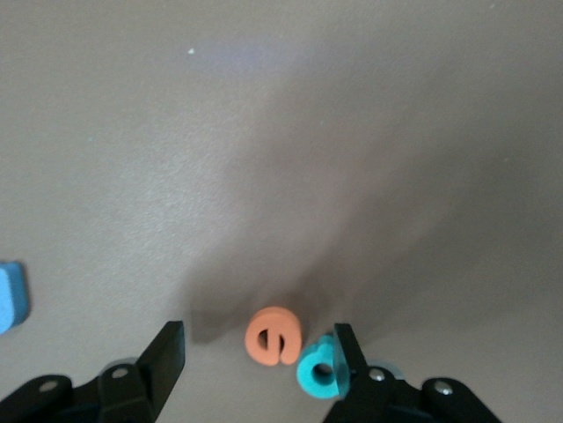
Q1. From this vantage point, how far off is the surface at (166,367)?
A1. 13.1 cm

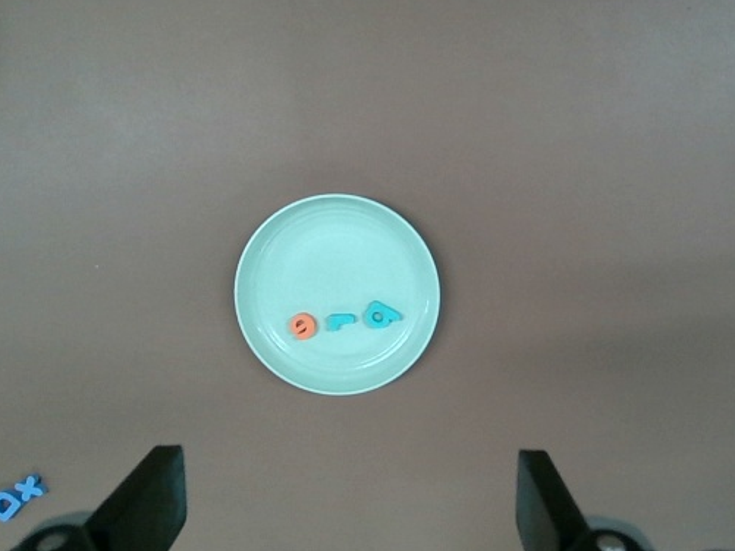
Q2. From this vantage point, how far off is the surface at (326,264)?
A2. 56.5 cm

